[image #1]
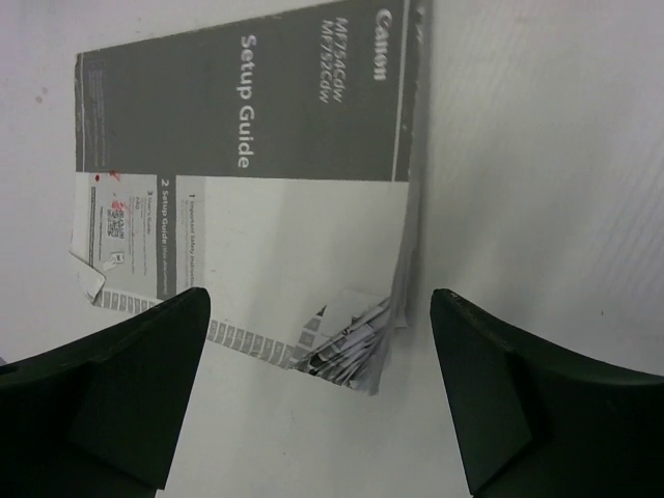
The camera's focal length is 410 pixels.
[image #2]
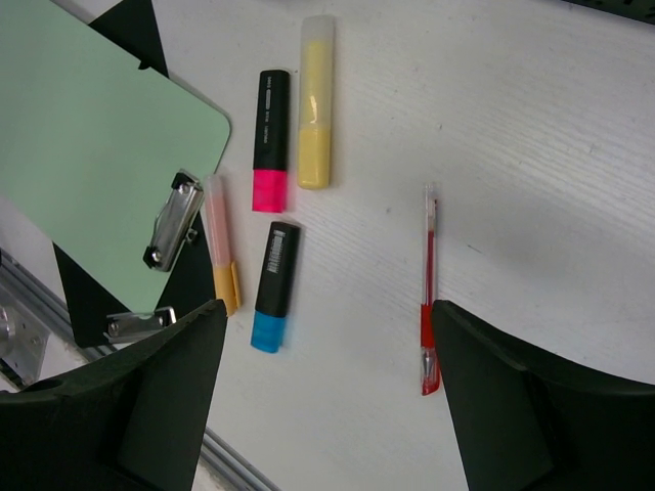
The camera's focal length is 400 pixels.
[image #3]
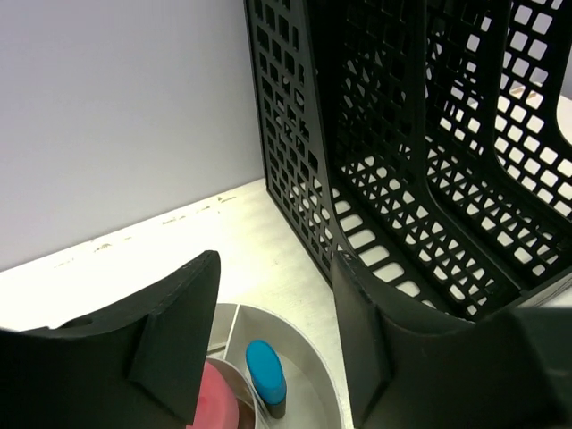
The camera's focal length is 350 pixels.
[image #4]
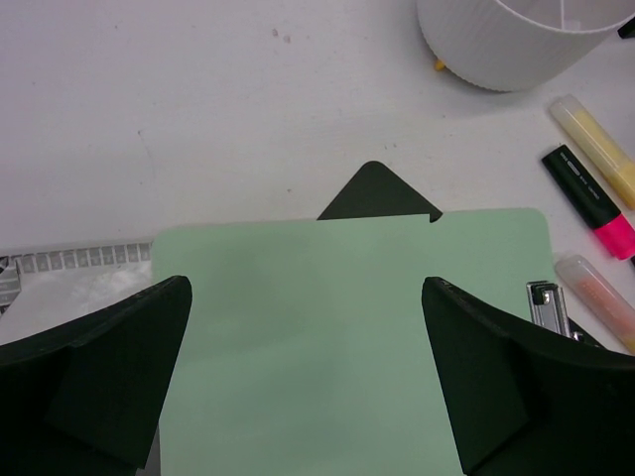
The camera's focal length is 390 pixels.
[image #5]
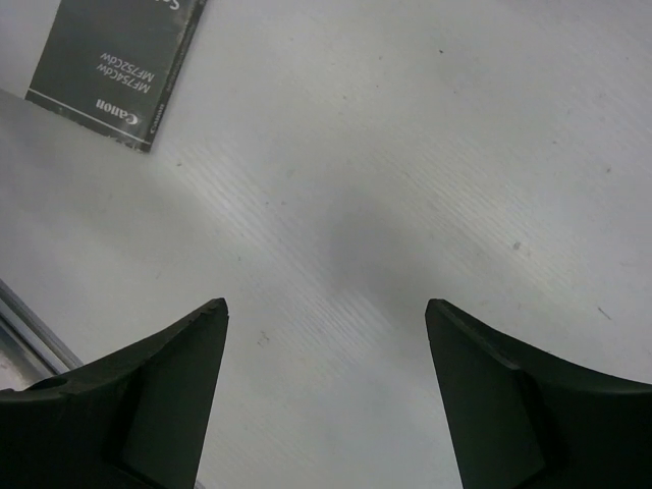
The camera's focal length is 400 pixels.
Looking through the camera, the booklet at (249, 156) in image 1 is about 230 mm away.
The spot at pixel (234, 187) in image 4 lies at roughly 297 mm from the camera.
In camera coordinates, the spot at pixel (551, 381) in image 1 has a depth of 69 mm.
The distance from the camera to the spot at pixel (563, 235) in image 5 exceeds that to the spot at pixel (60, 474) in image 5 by 168 mm.
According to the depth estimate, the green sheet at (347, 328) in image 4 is 277 mm from the camera.
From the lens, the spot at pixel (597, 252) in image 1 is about 164 mm away.
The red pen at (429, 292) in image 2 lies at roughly 275 mm from the camera.
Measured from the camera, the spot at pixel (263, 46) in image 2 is 304 mm away.
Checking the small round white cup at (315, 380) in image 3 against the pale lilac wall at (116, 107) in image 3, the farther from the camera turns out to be the pale lilac wall.
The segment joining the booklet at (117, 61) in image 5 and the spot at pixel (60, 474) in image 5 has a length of 276 mm.
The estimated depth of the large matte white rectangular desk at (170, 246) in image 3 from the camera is 374 mm.
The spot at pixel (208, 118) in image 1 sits 242 mm from the camera.
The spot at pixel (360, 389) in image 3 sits 95 mm from the camera.
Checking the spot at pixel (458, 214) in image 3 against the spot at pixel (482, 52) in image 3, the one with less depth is the spot at pixel (482, 52) in image 3.
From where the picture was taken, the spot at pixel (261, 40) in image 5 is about 249 mm away.
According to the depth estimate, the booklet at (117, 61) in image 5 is 263 mm from the camera.
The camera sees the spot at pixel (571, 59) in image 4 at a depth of 275 mm.
